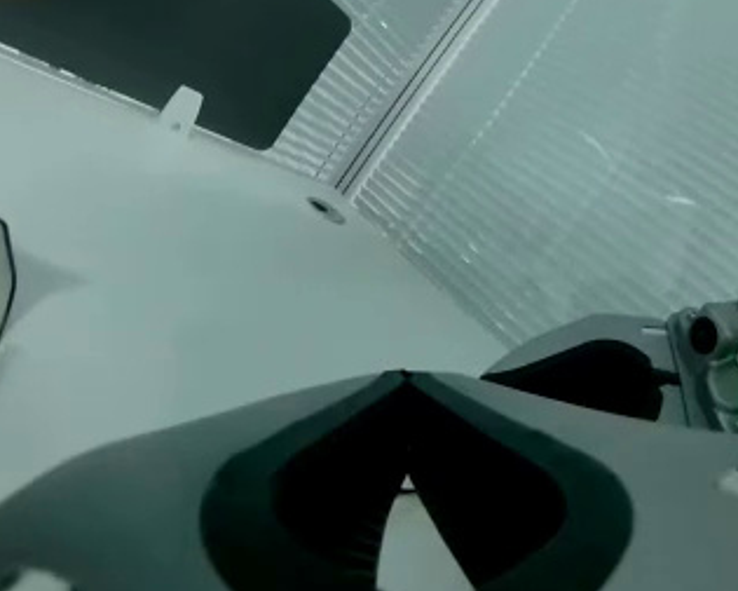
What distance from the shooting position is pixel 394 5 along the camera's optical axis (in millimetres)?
453

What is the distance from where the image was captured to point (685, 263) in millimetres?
422

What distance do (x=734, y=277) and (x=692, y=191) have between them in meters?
0.15

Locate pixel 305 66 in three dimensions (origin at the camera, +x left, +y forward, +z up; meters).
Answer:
(0.098, 0.432, 0.319)

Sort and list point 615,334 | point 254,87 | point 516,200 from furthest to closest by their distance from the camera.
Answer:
1. point 516,200
2. point 254,87
3. point 615,334

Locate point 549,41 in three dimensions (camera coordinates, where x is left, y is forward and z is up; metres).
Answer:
(-0.324, 0.473, 0.445)

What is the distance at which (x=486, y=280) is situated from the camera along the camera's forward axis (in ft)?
1.93

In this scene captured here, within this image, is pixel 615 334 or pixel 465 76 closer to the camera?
pixel 615 334

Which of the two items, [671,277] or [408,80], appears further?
[408,80]

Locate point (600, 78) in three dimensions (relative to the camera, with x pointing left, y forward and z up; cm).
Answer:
(-38.9, 43.8, 34.6)

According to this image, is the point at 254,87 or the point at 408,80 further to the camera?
the point at 408,80

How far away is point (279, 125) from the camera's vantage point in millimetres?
486

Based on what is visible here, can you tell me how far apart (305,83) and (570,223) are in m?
0.47

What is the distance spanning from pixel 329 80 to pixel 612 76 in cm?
48.4

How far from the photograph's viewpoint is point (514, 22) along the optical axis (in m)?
0.50

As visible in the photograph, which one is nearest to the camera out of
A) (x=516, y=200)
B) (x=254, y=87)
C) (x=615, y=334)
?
(x=615, y=334)

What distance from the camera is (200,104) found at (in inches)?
15.21

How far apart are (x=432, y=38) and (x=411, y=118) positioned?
0.527 ft

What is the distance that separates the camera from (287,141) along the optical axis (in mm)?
554

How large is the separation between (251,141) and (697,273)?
0.71 metres

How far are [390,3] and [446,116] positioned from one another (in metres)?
0.23

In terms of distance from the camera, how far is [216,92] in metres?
0.39

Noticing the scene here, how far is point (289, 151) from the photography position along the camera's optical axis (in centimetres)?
57.1
